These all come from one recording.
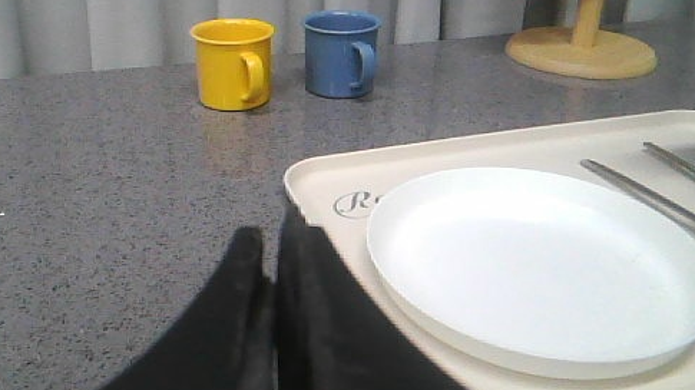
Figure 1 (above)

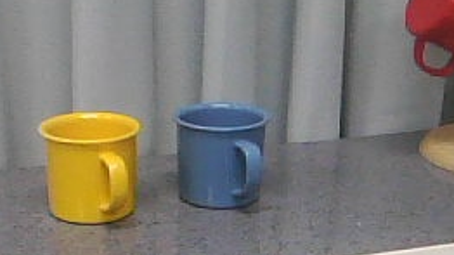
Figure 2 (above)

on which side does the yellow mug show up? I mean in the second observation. Left
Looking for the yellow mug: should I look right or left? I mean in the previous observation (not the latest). Left
